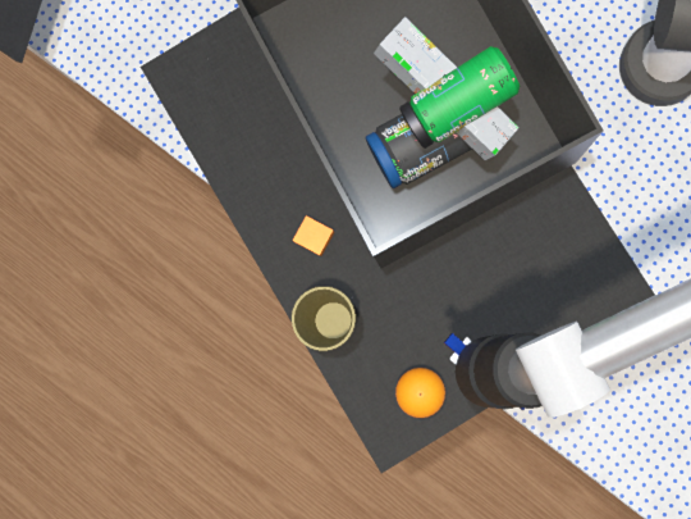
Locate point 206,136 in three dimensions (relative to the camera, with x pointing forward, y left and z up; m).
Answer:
(1.115, 0.191, 0.170)

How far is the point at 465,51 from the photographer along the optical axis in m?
1.089

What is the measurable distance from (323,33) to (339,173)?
198 mm

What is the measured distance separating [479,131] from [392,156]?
116 millimetres

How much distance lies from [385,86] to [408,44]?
0.495ft

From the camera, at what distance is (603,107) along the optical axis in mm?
1066

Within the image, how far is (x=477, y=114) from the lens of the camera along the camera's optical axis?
94.0 cm

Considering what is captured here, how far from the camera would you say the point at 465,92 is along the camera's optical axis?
92.2cm

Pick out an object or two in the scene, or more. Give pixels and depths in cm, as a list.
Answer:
- box (428, 71): 94.9 cm
- jar (461, 98): 92.4 cm
- cup (323, 318): 107.0 cm
- block (314, 236): 106.6 cm

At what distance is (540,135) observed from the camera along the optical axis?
3.501 ft

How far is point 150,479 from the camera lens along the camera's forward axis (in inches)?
69.46

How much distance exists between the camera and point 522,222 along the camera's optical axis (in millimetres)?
1061

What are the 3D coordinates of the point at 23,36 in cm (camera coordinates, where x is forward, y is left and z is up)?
(103.4, 40.5, 28.2)

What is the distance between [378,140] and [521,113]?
213 millimetres

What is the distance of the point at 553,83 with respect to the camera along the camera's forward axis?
3.157ft
